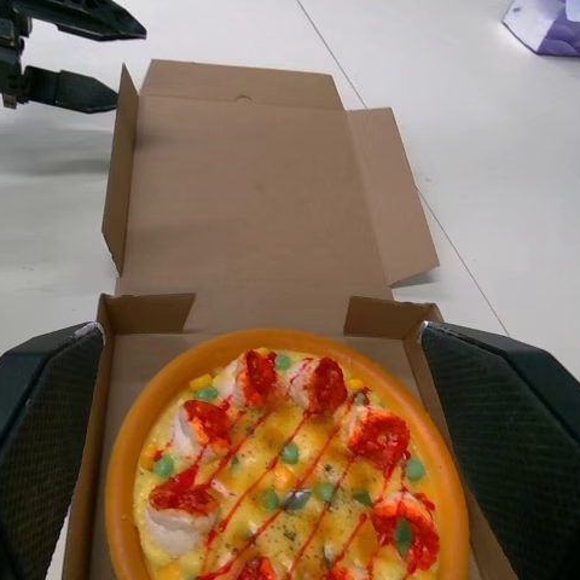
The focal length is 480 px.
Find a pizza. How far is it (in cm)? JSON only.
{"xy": [279, 470], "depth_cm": 22.8}
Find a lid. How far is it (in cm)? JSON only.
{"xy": [247, 184], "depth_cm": 37.4}
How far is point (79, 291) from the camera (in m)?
0.323
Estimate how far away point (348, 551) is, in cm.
21.0
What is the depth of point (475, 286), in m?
0.350
